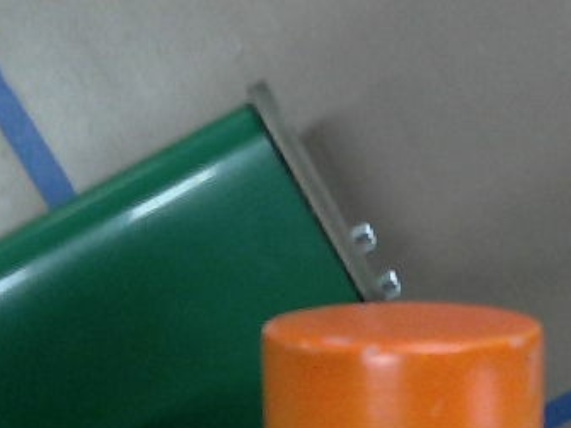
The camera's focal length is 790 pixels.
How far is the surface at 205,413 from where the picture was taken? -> 20 cm.
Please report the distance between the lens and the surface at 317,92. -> 26 cm.
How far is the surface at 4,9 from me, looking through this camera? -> 26 cm.
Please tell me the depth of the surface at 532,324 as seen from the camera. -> 12 cm.
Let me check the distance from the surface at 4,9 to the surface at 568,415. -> 23 cm.
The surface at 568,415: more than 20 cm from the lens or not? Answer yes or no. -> Yes.
